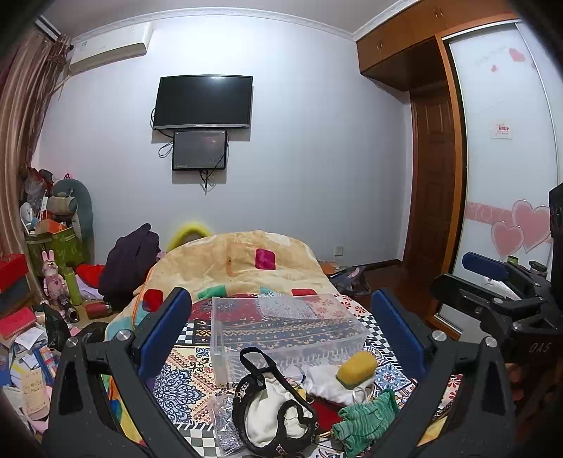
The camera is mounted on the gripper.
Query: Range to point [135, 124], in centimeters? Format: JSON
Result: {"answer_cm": 123.6}
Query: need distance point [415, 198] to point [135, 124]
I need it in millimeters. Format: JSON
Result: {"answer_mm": 2719}
